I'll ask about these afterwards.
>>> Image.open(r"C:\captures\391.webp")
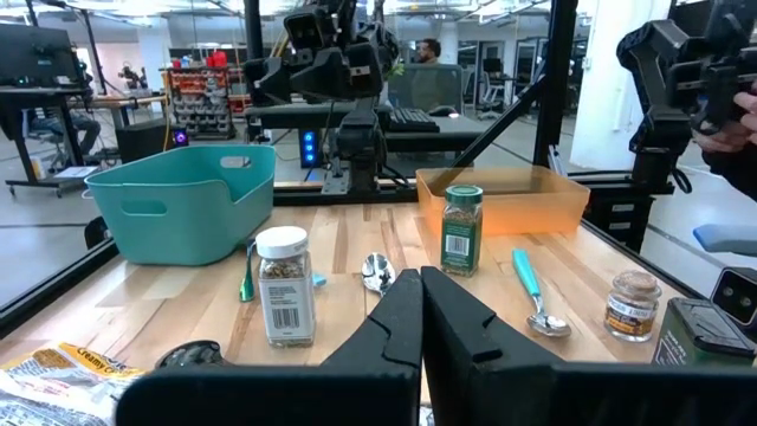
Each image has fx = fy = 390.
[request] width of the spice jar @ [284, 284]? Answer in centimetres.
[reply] 4.5cm.
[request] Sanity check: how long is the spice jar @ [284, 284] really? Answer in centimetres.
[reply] 11.1cm.
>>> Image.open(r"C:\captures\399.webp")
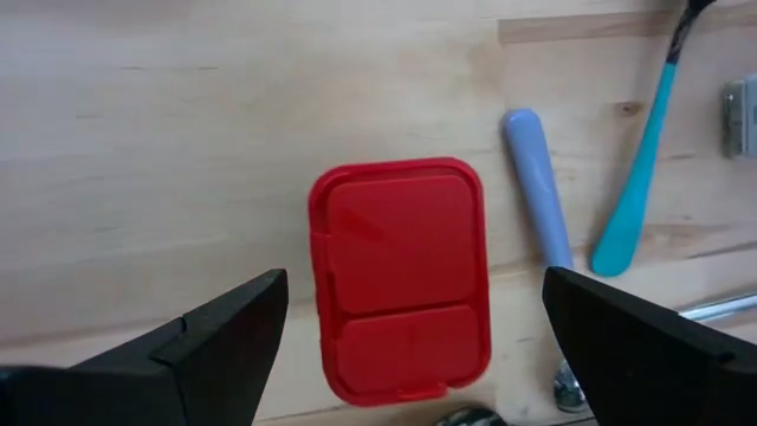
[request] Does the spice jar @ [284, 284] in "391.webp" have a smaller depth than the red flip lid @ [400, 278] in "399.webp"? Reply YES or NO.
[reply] NO.
